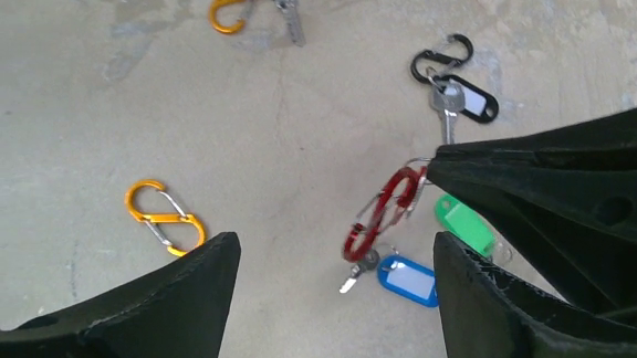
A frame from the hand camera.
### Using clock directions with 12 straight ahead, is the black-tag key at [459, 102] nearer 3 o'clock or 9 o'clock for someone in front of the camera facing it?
9 o'clock

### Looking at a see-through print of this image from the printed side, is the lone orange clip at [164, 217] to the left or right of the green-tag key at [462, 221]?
left

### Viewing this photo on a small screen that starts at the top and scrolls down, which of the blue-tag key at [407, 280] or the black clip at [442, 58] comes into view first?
the black clip

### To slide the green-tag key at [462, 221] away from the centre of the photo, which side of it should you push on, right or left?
left

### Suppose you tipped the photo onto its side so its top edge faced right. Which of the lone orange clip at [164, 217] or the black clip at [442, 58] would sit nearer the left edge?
the lone orange clip

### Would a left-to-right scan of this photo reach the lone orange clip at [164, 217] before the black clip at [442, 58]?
yes

